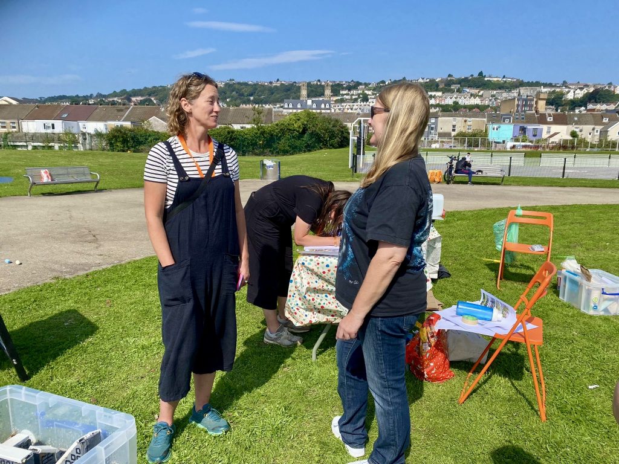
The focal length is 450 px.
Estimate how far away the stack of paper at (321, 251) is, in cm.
368.8
